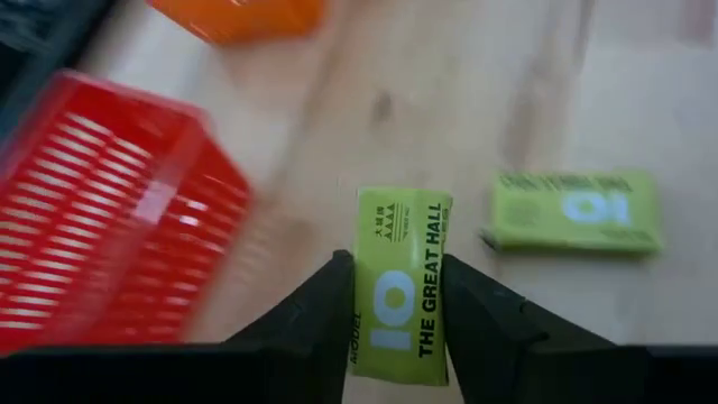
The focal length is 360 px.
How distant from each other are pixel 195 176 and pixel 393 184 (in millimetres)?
91

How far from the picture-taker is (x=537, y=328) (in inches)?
2.47

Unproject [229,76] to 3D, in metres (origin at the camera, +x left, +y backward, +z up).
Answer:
(0.090, -0.247, 0.088)

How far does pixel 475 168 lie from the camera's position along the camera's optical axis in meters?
0.168

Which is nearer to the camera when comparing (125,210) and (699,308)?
(699,308)

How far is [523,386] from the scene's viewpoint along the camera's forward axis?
0.058m

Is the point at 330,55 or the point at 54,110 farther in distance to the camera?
the point at 330,55

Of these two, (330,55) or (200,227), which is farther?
(330,55)

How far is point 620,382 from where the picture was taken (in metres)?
0.039

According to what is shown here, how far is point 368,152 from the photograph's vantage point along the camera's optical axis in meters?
0.188

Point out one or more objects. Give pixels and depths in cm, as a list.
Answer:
- small green box (401, 279): 9.3 cm

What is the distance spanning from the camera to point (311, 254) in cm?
17.2

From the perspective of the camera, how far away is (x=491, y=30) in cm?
20.1

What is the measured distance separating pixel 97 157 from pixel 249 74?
0.103m

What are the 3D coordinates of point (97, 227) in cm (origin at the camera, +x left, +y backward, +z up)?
(15.7, -21.3, -1.3)

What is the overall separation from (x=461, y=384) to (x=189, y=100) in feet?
0.803

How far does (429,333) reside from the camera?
0.289ft

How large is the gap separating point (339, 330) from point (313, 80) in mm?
179
